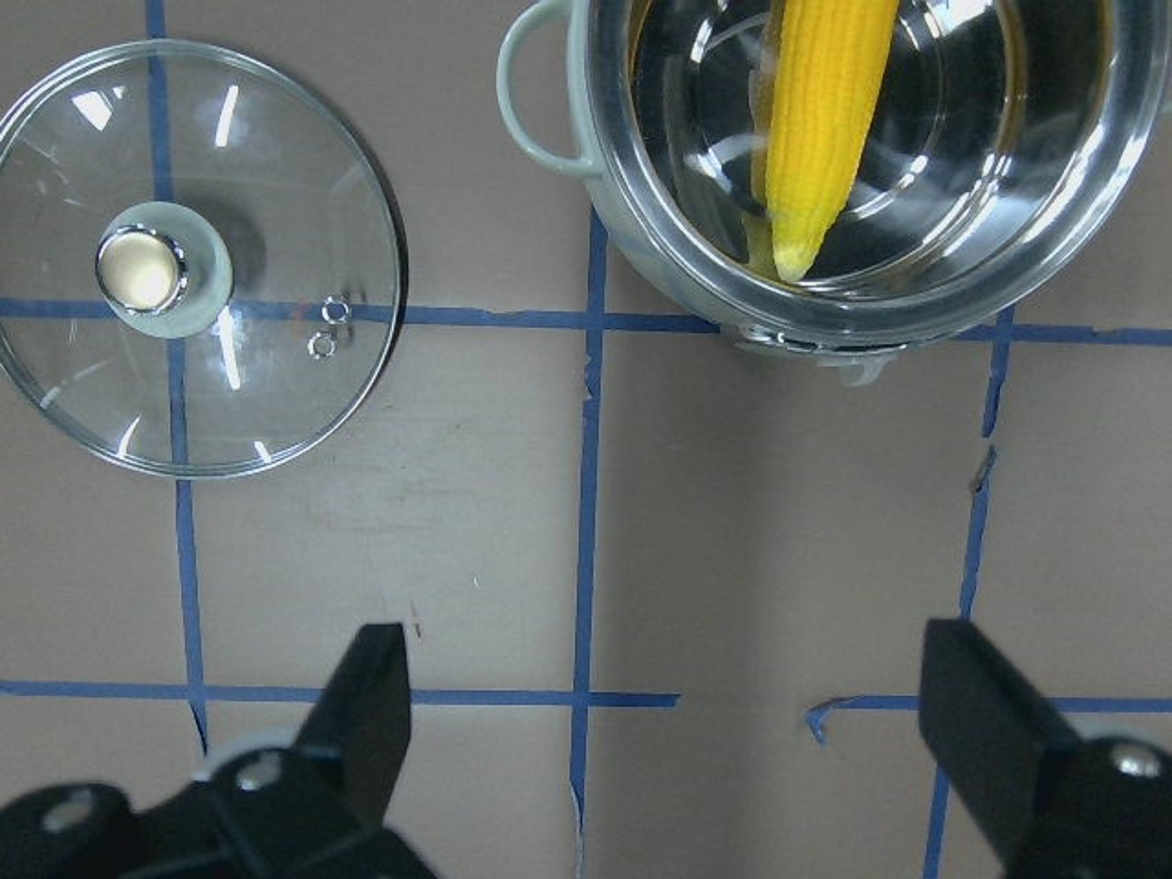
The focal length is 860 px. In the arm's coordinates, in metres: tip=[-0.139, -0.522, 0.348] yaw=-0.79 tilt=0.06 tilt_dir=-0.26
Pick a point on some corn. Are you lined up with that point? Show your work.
Corn: at (835, 41)
Where the gripper would land: (603, 399)
Gap right in the image ≈ 0.102 m
Gap up in the image ≈ 0.169 m
Image right, in the arm's axes = (cos(yaw), sin(yaw)) = (cos(-0.79), sin(-0.79)) = (0.704, -0.710)
Image up, in the arm's axes = (-sin(yaw), cos(yaw)) = (0.710, 0.704)
Move = gap right * image right + gap up * image up = 0.102 * (0.704, -0.710) + 0.169 * (0.710, 0.704) = (0.192, 0.047) m
New position = tip + move = (-0.139, -0.522) + (0.192, 0.047) = (0.053, -0.475) m
Distance to move = sqrt(0.192^2 + 0.047^2) = 0.198 m
Lined up (within 0.02 m)? 0.198 >= 0.02, so no
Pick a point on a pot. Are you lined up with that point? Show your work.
Pot: at (1019, 108)
Where the gripper would land: (603, 399)
Gap right in the image ≈ 0.197 m
Gap up in the image ≈ 0.144 m
Image right, in the arm's axes = (cos(yaw), sin(yaw)) = (cos(-0.79), sin(-0.79)) = (0.704, -0.710)
Image up, in the arm's axes = (-sin(yaw), cos(yaw)) = (0.710, 0.704)
Move = gap right * image right + gap up * image up = 0.197 * (0.704, -0.710) + 0.144 * (0.710, 0.704) = (0.241, -0.038) m
New position = tip + move = (-0.139, -0.522) + (0.241, -0.038) = (0.102, -0.560) m
Distance to move = sqrt(0.241^2 + (-0.038)^2) = 0.244 m
Lined up (within 0.02 m)? 0.244 >= 0.02, so no
